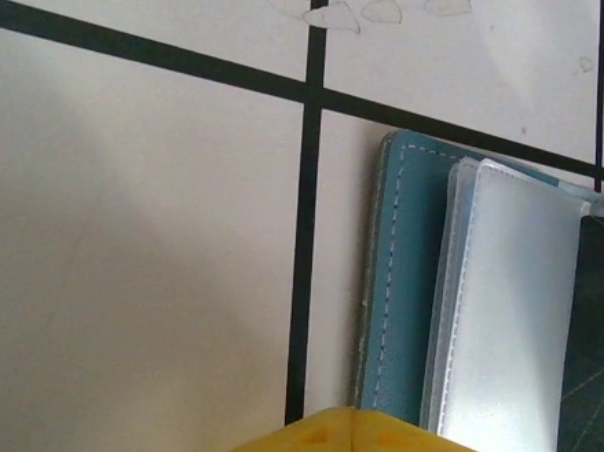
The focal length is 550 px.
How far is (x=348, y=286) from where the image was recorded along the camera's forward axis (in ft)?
0.342

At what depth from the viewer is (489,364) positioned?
11.0 cm

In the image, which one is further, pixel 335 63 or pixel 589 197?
pixel 589 197

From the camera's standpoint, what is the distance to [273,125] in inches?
3.79

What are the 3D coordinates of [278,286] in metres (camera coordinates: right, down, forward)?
(-0.004, 0.011, 0.096)

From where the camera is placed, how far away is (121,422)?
8.2 cm

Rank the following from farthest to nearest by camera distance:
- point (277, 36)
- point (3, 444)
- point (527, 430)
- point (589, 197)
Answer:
point (589, 197), point (527, 430), point (277, 36), point (3, 444)

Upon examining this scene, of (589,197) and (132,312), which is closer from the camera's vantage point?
(132,312)

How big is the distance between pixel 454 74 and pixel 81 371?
0.095 metres

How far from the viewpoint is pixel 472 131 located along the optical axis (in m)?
0.124

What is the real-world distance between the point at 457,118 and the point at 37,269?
0.293 feet

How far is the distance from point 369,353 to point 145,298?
0.042 metres

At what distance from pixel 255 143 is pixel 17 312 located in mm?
44

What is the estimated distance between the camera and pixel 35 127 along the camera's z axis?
3.02 inches

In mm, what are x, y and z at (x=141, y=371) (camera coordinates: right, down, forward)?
(-24, 22, 83)

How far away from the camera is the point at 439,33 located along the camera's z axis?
4.67 inches

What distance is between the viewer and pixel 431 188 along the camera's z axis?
0.109 meters

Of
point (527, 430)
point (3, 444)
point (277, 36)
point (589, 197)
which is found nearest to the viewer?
point (3, 444)

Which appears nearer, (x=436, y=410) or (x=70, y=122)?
(x=70, y=122)

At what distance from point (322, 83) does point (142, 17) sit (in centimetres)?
3.3

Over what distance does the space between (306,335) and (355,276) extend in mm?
15

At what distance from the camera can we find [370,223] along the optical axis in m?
0.106

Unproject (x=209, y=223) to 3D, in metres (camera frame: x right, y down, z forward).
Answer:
(-0.015, 0.000, 0.090)
